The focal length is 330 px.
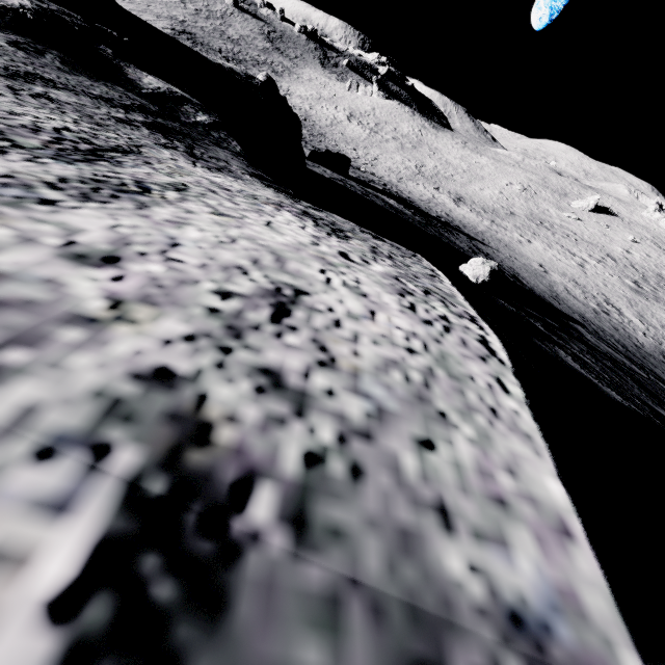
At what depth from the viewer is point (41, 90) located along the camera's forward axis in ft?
4.85

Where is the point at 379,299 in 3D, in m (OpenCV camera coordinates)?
(0.10, -0.07, 0.68)

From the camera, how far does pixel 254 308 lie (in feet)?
1.61

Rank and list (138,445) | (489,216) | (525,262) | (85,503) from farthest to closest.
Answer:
(489,216), (525,262), (138,445), (85,503)

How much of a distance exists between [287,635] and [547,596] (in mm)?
251

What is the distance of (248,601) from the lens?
0.22 metres

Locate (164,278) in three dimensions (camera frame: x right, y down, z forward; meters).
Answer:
(-0.24, -0.08, 0.47)

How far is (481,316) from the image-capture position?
0.94 metres

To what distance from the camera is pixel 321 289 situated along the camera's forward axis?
626 mm

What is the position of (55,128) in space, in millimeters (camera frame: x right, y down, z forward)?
(-856, -631, 1028)

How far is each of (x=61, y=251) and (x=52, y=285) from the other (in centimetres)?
9

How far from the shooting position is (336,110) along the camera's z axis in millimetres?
59594

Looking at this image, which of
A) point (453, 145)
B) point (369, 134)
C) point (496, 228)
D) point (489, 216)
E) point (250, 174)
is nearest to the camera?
point (250, 174)

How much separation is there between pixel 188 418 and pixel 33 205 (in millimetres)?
487

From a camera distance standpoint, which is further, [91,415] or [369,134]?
[369,134]

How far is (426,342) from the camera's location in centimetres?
59

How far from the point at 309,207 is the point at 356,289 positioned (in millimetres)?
1061

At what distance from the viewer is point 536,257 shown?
2686 cm

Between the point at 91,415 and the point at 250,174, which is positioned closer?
the point at 91,415

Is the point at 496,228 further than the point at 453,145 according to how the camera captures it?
No

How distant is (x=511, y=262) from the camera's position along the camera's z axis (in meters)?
20.8

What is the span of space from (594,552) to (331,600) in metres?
0.33

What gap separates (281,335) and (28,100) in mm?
1527
